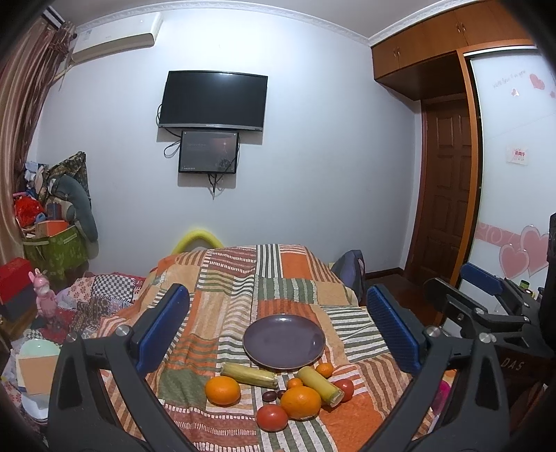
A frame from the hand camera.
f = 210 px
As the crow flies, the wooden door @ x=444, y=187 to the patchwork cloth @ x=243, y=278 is 2.03m.
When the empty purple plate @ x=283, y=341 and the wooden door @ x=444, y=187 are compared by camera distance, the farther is the wooden door.
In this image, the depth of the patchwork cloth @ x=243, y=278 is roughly 0.73m.
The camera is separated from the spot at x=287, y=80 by 1.38m.
